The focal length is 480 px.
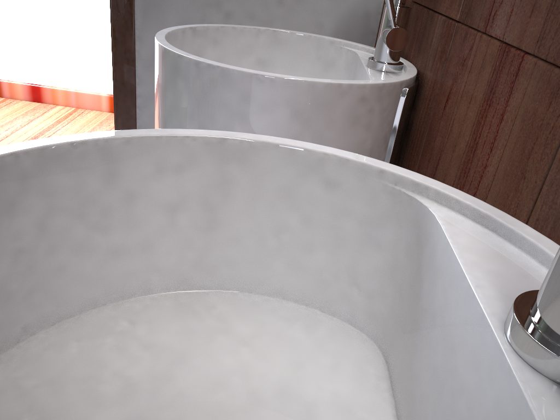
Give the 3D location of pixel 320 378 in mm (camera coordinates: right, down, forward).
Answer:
(32, 133, 382)

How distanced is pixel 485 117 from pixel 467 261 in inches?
9.5

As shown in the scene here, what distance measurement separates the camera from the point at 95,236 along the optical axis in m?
0.39

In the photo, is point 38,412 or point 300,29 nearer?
point 38,412

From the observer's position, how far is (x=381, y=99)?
0.66 m

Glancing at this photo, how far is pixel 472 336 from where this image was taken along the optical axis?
0.84 feet

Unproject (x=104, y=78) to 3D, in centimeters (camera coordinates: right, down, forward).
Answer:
(-105, -78, 289)

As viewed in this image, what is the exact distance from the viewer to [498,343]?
0.75 feet

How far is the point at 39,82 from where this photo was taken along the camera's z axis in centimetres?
292

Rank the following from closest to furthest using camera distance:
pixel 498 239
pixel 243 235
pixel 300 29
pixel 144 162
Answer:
1. pixel 498 239
2. pixel 144 162
3. pixel 243 235
4. pixel 300 29

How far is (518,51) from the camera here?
16.8 inches

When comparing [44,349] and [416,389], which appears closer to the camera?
[416,389]

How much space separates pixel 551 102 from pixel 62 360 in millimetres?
414

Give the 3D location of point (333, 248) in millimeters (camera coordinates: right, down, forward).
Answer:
(46, 33, 420)

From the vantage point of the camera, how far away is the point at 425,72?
2.34ft

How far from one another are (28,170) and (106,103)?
282cm

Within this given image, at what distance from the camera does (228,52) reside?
937 millimetres

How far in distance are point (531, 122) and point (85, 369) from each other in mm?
393

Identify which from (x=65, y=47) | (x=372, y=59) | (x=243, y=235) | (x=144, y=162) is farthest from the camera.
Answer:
(x=65, y=47)

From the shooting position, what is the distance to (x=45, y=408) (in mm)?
328

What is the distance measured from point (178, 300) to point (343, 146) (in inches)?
12.9

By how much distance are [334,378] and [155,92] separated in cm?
53
